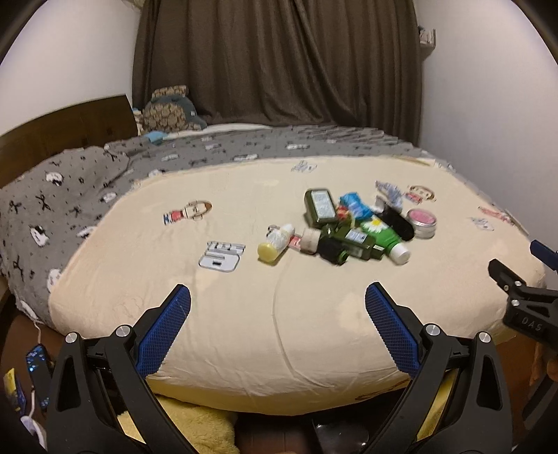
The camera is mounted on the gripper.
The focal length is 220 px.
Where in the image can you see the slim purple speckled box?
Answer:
This photo doesn't show any slim purple speckled box.
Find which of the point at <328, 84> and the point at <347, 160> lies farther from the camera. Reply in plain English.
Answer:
The point at <328, 84> is further away.
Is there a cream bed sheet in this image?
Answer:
Yes.
